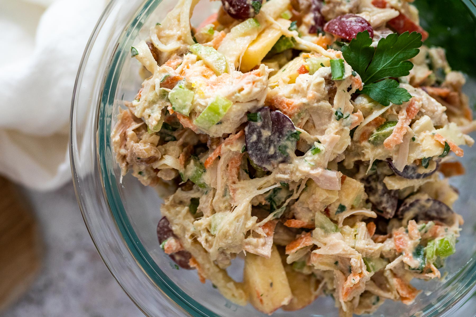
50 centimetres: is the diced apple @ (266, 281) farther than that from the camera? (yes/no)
no
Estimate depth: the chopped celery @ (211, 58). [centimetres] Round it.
Estimated at 23 centimetres.
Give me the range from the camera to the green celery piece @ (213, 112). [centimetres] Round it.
About 21 centimetres from the camera.
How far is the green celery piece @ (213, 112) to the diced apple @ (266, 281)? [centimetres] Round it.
About 8 centimetres.
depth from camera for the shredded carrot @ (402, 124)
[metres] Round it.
Close to 0.23 metres.
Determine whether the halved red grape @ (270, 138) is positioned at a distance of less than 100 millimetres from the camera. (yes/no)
no
